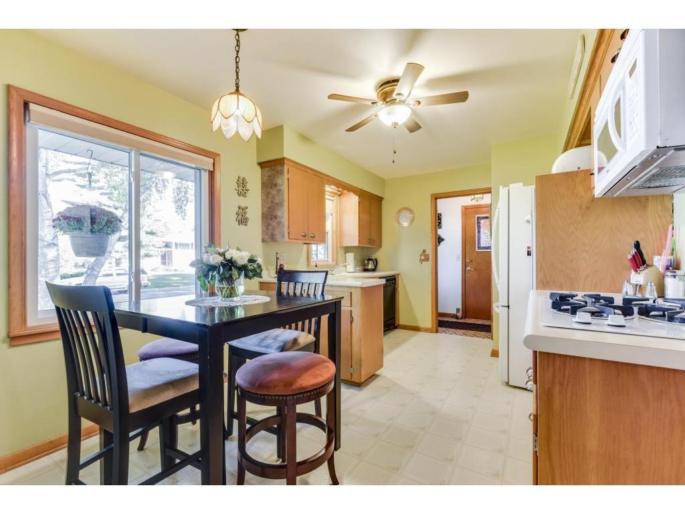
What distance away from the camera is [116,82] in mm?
2180

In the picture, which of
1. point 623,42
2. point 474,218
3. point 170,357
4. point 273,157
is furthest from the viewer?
point 474,218

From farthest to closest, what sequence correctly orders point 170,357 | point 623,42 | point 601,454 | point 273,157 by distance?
1. point 273,157
2. point 170,357
3. point 623,42
4. point 601,454

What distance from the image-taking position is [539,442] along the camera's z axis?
0.85 meters

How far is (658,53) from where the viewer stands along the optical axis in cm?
83

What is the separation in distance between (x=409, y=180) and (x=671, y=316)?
14.0ft

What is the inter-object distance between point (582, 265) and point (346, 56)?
1971 mm

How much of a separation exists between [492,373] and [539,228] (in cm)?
162

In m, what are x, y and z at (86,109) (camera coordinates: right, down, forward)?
(-1.65, -0.95, 2.03)

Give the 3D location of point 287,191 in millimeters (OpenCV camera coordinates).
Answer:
(-555, -670, 3203)

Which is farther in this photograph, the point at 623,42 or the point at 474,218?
the point at 474,218

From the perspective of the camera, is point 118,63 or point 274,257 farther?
point 274,257

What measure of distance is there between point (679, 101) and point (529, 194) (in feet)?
6.38

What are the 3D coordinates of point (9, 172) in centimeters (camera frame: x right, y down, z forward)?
(-181, -46, 171)

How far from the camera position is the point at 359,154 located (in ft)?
13.1

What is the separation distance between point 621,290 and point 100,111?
3.44 m

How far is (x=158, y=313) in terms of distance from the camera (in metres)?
1.31

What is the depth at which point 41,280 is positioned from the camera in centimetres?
190

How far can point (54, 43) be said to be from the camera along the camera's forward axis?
1.89 m

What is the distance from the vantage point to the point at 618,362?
29.9 inches

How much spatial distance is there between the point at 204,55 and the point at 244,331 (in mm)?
1834

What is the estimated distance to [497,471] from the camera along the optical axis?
1619mm
